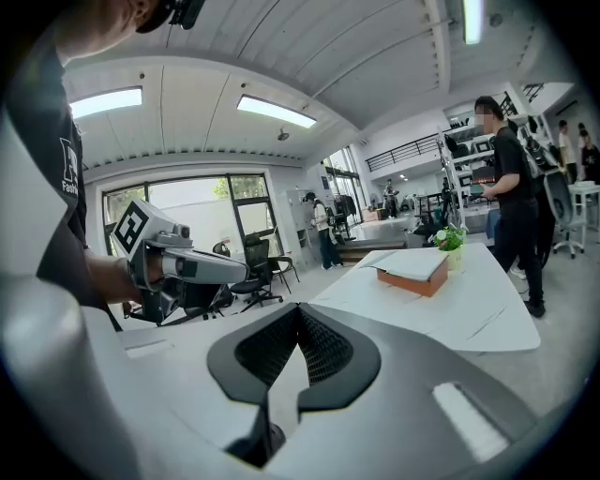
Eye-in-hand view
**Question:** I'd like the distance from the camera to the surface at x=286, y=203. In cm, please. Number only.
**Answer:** 306.0

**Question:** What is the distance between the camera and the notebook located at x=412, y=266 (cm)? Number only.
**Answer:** 38.9

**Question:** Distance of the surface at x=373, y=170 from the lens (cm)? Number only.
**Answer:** 566.3

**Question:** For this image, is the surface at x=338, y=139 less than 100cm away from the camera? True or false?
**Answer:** false

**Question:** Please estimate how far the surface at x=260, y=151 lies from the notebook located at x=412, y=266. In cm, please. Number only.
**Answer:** 345.5

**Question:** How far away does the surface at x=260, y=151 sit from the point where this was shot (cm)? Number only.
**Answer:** 288.6

